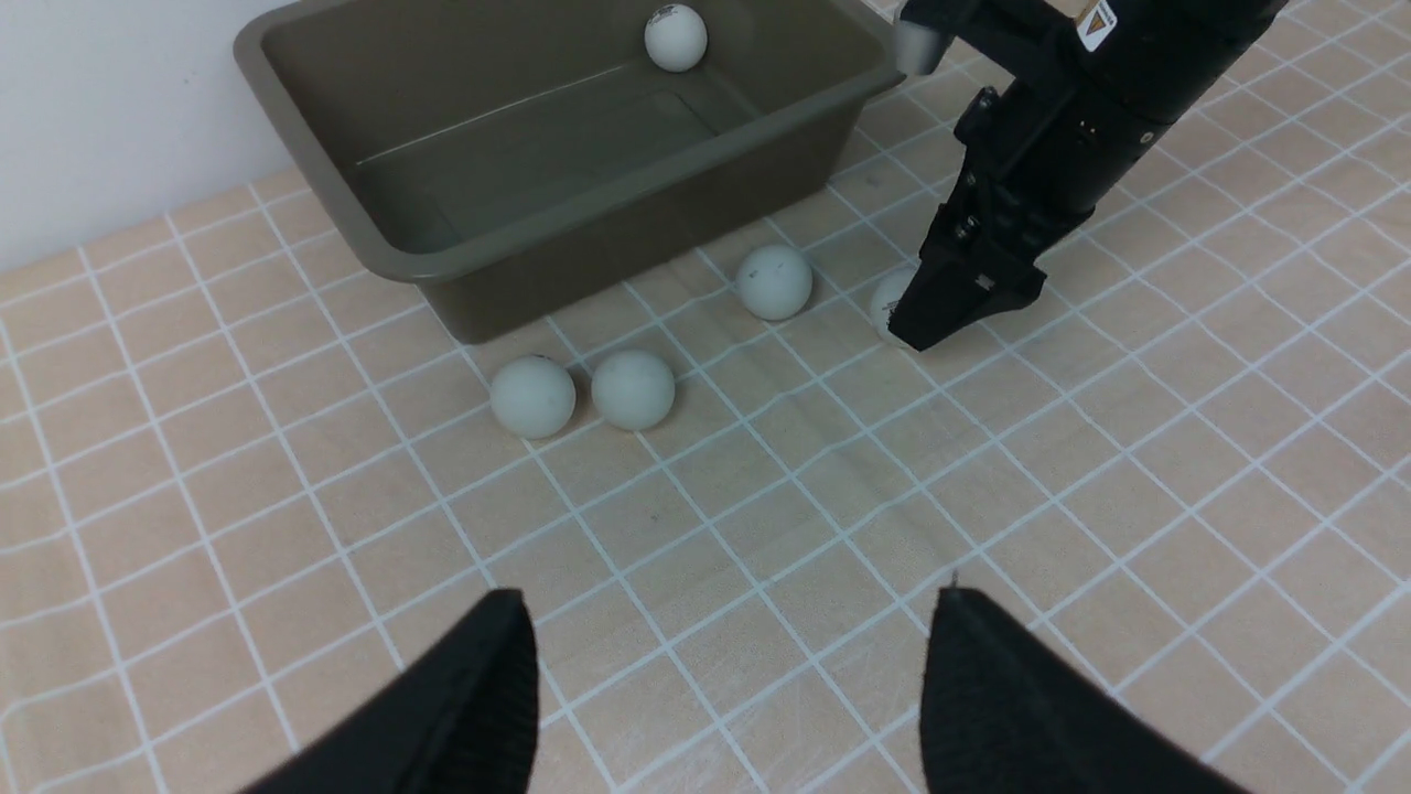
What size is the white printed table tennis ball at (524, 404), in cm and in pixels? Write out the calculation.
Real span ~ 3.9 cm
Edges: (503, 426), (563, 367)
Apparent span = sqrt((563 - 503)**2 + (426 - 367)**2) = 84 px
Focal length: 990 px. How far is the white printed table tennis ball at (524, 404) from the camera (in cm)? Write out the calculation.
Distance from the camera = focal length * real span / apparent span = 990 * 3.9 / 84 = 46.0 cm
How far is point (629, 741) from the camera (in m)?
0.397
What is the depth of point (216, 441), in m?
0.480
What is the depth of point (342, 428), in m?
0.486
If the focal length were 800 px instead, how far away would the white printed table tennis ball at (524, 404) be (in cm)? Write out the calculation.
Distance from the camera = focal length * real span / apparent span = 800 * 3.9 / 84 = 37.1 cm
